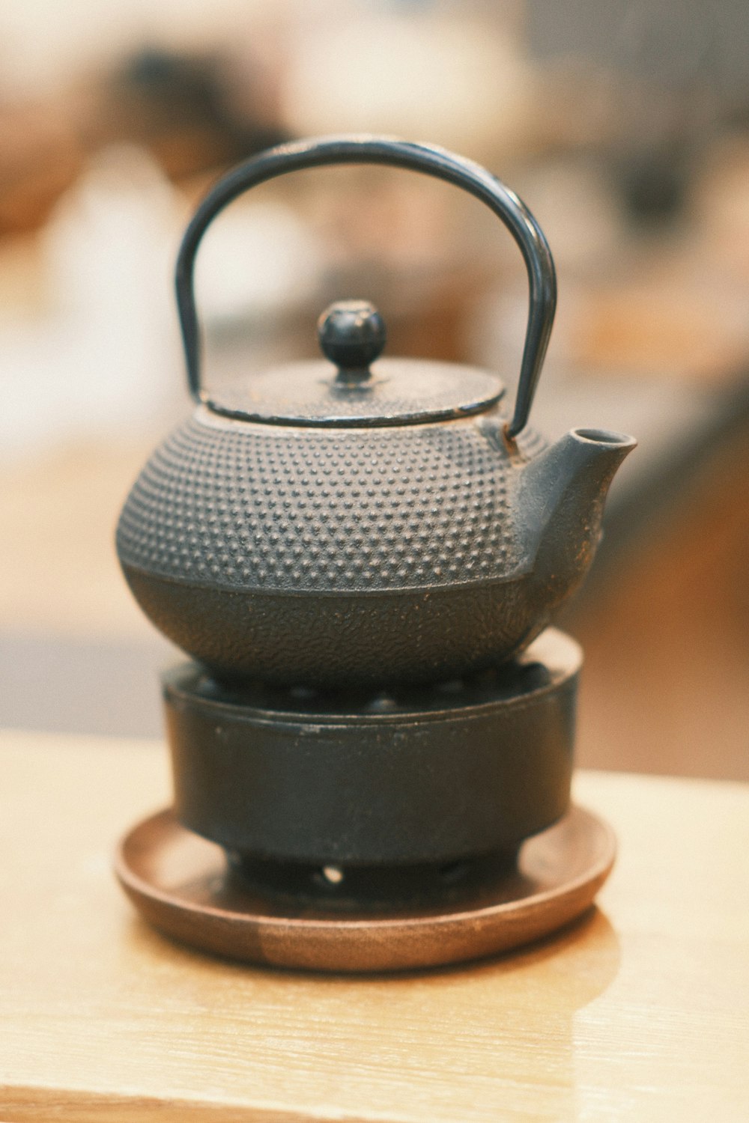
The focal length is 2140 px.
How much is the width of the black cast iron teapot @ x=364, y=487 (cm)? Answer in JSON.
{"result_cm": 16.0}

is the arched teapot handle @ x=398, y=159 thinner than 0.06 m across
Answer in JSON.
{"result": false}

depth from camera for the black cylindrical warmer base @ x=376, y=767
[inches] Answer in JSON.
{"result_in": 24.9}

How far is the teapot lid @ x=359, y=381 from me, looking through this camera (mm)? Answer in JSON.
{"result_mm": 664}

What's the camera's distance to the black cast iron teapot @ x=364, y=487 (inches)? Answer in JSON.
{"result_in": 24.5}

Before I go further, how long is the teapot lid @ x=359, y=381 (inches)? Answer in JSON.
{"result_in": 3.6}

